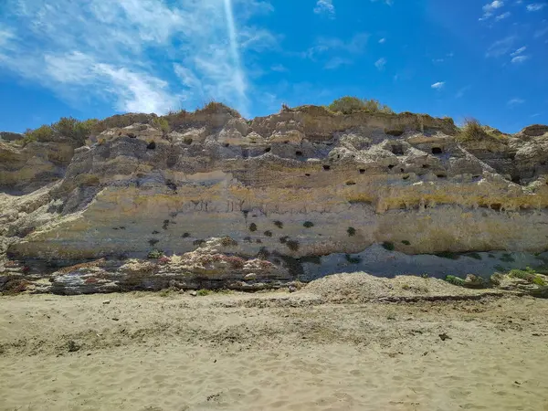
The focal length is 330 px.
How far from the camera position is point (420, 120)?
25.1 m

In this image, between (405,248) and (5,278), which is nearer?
(5,278)

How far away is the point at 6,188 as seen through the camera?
88.2 ft

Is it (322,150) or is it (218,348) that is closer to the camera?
(218,348)

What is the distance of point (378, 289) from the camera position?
51.3 ft

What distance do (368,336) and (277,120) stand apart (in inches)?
691

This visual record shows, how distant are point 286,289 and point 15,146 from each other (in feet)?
88.7

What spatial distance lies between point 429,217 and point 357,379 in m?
15.4

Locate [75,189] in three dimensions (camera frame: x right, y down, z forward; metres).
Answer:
(-13.15, -1.06, 22.16)

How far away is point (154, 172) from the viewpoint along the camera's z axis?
22031 mm

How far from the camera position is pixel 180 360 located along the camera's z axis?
9.23 meters

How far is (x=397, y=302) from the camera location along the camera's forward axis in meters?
14.7

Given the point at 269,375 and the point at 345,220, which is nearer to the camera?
the point at 269,375

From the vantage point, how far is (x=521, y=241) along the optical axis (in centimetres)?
2125

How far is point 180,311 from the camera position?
12969mm

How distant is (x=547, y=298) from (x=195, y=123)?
77.7 feet

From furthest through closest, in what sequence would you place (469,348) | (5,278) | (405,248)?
(405,248), (5,278), (469,348)

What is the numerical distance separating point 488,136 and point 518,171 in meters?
3.41

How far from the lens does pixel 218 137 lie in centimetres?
2366

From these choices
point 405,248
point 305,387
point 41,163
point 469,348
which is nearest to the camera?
point 305,387

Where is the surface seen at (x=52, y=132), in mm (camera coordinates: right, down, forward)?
(-19300, -6327, 29172)

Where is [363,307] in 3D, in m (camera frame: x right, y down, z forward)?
(3.76, 4.25, 13.98)

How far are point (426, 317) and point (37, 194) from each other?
26875mm
